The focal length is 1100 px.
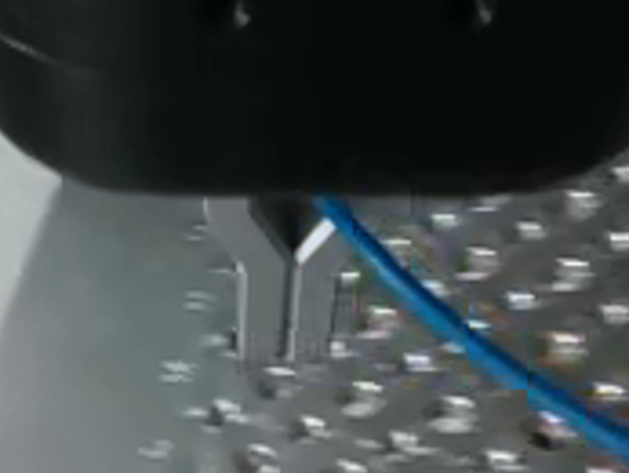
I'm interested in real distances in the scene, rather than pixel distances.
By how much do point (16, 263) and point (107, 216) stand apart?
0.089ft

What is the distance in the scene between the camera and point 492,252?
0.876ft

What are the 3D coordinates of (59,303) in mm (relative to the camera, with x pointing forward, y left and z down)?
(272, 64, 17)

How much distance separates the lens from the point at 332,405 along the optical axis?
0.25 metres

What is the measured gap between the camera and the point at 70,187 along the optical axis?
0.967 ft

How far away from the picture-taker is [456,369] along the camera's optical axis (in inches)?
9.84

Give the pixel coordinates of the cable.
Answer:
(587, 416)

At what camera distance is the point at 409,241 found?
27.2 centimetres

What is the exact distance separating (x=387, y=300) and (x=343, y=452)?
40mm

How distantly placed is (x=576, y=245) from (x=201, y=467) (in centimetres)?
10.1

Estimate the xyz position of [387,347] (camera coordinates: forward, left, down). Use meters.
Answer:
(0.255, -0.017, 0.025)

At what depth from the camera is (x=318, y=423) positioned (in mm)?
246

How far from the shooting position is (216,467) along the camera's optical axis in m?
0.24

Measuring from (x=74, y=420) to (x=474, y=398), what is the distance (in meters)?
0.09

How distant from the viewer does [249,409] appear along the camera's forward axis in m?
0.25
